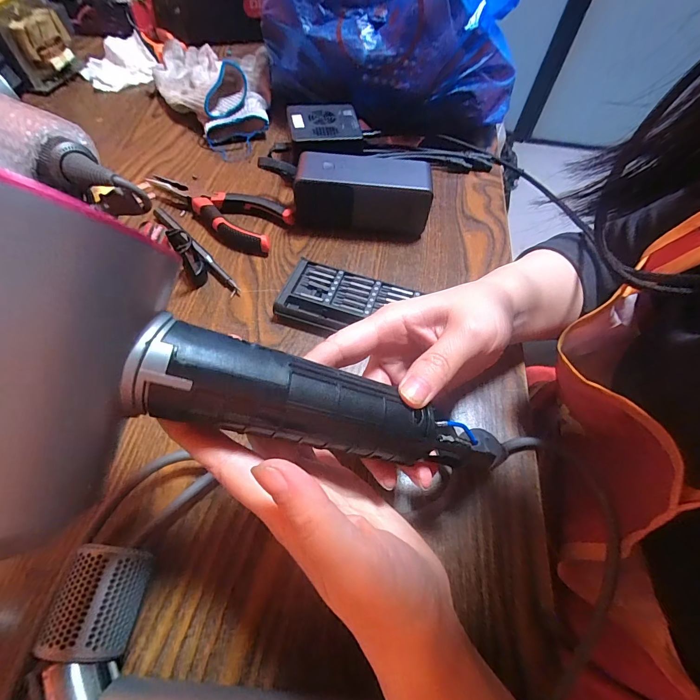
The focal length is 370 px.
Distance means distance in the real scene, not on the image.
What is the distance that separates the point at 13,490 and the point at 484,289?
215 millimetres

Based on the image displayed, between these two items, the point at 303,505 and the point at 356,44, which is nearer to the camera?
the point at 303,505

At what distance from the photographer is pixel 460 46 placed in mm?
376

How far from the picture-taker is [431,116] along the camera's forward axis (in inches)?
16.69

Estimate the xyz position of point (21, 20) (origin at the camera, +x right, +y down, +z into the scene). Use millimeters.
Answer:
(-383, -385, 430)

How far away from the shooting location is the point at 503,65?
0.434 metres

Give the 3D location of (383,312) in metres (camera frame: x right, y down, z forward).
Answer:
(0.018, -0.021, 0.201)

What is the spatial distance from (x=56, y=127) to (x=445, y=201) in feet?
1.199

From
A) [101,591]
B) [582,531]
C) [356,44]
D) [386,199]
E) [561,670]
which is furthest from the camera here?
[356,44]

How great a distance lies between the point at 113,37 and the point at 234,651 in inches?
28.81

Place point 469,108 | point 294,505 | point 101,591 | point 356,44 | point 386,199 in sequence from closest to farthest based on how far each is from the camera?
point 294,505, point 101,591, point 386,199, point 356,44, point 469,108

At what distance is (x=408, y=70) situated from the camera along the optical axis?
0.389 m

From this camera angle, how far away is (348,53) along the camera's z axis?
39.2cm

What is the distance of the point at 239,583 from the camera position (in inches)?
8.32

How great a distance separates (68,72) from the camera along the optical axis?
19.12 inches

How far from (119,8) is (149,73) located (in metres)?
0.167

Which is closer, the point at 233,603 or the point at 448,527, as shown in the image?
the point at 233,603

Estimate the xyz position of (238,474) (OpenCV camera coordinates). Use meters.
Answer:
(-0.043, 0.048, 0.141)

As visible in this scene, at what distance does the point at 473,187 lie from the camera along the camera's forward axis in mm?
429

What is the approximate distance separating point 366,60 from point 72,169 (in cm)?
30.6

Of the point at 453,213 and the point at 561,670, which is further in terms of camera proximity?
the point at 453,213

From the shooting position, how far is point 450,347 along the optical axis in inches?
6.96

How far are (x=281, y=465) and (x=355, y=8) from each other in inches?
18.54
